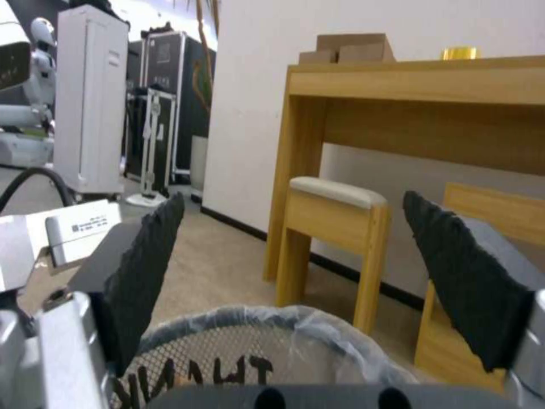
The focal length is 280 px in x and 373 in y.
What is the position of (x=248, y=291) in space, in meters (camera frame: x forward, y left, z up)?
(1.229, 0.109, -0.289)

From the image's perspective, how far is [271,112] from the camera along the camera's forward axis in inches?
73.34

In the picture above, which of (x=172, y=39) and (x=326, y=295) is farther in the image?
(x=172, y=39)

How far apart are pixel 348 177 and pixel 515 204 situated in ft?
2.693

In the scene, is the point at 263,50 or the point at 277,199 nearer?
the point at 277,199

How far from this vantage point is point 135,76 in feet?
10.277

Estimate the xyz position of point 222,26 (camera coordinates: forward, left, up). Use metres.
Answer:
(2.117, 0.388, 1.023)

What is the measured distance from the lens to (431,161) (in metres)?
1.316

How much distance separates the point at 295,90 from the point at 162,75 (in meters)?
2.135

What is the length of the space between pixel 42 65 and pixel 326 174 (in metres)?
2.520

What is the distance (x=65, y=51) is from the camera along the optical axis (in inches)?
76.09

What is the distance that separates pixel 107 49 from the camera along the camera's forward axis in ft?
6.136

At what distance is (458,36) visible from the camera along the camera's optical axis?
4.115ft

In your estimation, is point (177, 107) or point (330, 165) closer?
point (330, 165)

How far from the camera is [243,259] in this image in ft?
5.068

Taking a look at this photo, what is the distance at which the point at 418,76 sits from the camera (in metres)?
0.973

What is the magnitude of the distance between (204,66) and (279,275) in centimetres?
217.2

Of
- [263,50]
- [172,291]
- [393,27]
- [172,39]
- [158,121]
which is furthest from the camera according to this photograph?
[172,39]

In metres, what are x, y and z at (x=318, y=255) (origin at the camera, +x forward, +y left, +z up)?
(1.717, -0.281, -0.237)

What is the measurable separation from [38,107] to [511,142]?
333.2 cm

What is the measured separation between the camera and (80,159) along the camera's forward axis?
182.2 centimetres

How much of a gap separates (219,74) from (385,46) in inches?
54.76

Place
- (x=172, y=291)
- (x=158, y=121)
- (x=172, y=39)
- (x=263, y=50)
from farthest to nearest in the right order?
1. (x=172, y=39)
2. (x=158, y=121)
3. (x=263, y=50)
4. (x=172, y=291)
